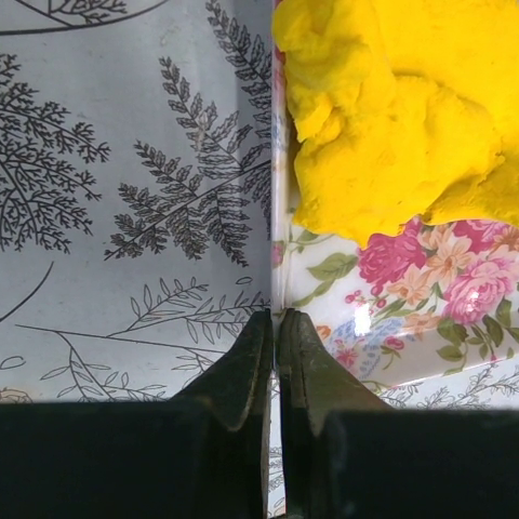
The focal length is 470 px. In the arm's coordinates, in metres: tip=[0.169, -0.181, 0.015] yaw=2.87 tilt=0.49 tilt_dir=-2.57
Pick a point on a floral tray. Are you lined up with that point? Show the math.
Floral tray: pixel (457, 294)
Spot straight below the gripper: (276, 312)
Gap right in the image ≈ 0.070 m
Gap up in the image ≈ -0.006 m (as if seen from straight overhead; perspective puts the point's pixel above the landing spot)
Image right, in the arm's axes = (cos(yaw), sin(yaw)) = (cos(2.87), sin(2.87)) = (-0.963, 0.268)
Image up, in the arm's axes = (-sin(yaw), cos(yaw)) = (-0.268, -0.963)
Move = gap right × image right + gap up × image up = 0.070 × (-0.963, 0.268) + (-0.006) × (-0.268, -0.963) = (-0.066, 0.025) m
Target = tip + move = (0.169, -0.181) + (-0.066, 0.025) = (0.103, -0.156) m
Length of the move = √((-0.066)² + 0.025²) = 0.071 m
Lined up (within 0.02 m)? 0.071 ≥ 0.02, so no
